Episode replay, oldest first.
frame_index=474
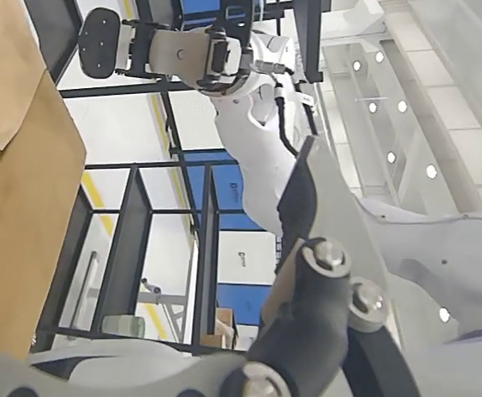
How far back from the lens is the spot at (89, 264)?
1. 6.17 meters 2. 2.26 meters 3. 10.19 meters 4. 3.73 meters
2
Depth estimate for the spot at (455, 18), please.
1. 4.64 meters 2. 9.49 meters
1
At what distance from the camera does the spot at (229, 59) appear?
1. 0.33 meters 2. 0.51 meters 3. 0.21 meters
1
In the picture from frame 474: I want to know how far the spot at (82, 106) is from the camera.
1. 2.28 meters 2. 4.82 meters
1
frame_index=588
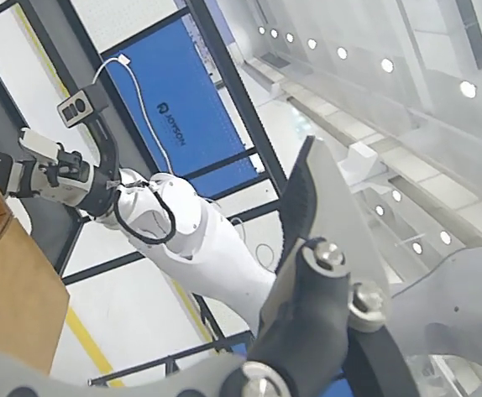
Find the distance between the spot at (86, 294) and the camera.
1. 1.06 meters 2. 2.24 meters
2
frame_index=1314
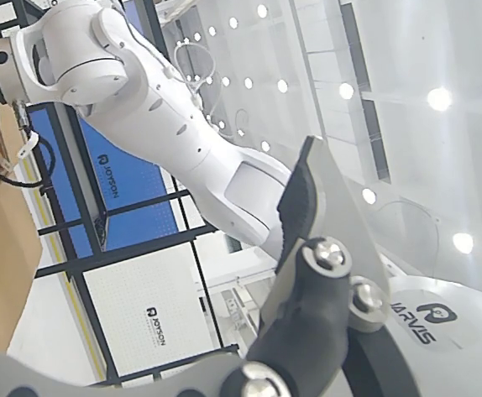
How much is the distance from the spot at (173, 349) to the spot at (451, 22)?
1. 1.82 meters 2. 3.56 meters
2
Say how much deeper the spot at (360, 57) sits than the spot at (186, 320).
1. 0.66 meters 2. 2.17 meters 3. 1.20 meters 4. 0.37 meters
1
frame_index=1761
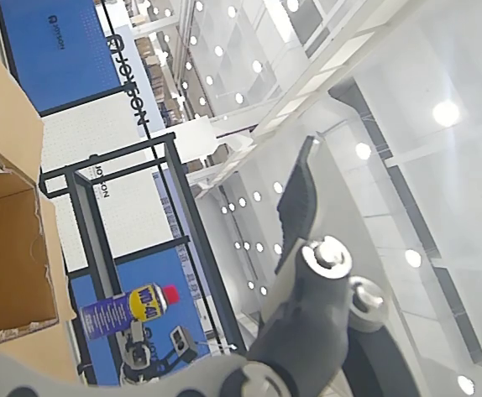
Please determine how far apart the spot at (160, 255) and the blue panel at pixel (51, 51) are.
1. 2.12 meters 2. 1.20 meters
1
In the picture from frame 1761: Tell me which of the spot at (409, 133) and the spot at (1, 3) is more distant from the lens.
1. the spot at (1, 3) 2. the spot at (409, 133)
2
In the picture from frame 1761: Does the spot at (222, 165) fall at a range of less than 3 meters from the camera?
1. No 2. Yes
1
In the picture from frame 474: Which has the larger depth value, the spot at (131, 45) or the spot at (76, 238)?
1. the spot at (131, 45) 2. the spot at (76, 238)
2
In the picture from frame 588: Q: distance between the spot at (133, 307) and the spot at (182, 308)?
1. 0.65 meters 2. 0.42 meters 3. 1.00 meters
3
